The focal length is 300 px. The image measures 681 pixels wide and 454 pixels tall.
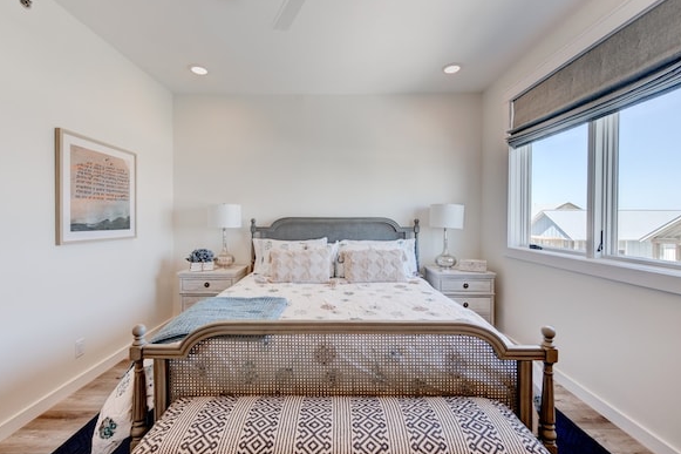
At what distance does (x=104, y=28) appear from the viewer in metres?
2.23

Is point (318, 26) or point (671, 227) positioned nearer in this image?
point (671, 227)

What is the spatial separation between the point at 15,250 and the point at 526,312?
3.77m

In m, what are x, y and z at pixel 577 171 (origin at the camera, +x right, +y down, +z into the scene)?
(1.77, -0.41, 2.35)

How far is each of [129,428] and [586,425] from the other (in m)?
2.49

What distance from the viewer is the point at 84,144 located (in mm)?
2194

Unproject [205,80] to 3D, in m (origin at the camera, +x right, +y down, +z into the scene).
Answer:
(-1.39, -1.50, 3.06)

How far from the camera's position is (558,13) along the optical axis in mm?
2169

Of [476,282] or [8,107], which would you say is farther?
[476,282]

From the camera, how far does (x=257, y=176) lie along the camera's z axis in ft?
11.4

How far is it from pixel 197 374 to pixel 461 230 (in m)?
3.06

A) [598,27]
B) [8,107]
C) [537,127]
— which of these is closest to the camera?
[8,107]

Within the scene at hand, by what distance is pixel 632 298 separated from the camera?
183cm

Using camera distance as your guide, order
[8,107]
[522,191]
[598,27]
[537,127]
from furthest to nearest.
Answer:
[522,191]
[537,127]
[598,27]
[8,107]

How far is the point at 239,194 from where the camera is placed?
3.46 metres

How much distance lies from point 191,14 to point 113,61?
3.22ft

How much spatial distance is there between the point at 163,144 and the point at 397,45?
258 cm

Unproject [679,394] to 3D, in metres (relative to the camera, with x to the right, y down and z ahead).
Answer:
(1.70, 0.84, 1.60)

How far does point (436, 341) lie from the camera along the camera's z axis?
1.37 meters

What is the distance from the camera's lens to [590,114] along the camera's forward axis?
205 centimetres

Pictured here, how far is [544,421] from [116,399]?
6.00 feet

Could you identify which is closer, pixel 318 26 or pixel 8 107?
pixel 8 107

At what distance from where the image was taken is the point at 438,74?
3008 millimetres
